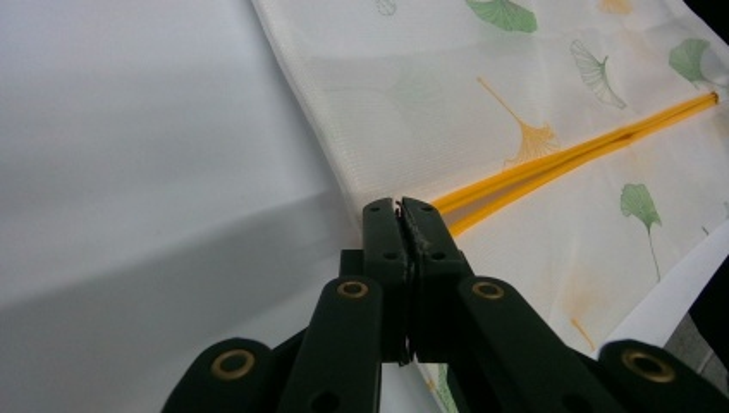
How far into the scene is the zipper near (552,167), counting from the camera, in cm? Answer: 19.8
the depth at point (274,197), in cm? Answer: 12.2
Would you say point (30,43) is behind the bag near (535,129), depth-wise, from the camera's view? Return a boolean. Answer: False
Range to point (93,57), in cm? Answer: 11.0
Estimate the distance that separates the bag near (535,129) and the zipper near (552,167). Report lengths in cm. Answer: 2.2
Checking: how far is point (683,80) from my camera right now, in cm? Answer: 31.4
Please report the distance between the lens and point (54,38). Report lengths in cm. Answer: 10.6
